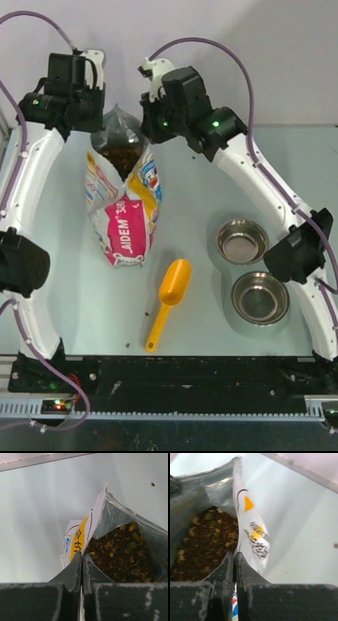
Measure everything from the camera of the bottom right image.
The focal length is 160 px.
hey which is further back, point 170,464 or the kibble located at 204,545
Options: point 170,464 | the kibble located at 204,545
point 170,464
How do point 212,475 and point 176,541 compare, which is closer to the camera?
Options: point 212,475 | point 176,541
point 212,475
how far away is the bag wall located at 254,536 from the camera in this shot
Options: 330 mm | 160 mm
160 mm
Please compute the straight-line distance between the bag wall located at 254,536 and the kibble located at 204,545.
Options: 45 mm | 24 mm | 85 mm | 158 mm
158 mm
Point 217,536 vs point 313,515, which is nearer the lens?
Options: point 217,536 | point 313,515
point 217,536
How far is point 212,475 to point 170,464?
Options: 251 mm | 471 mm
471 mm
